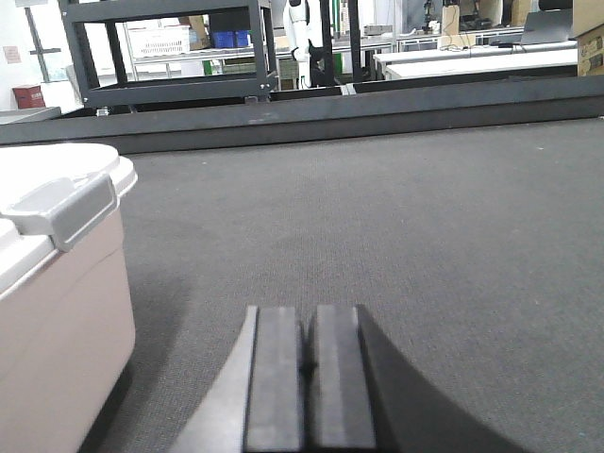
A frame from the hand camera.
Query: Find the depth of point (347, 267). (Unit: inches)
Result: 18.0 in
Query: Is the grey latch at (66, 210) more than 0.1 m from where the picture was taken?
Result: Yes
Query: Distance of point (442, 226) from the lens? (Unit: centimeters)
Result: 52.3 cm
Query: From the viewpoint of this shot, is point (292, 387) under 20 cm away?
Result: Yes
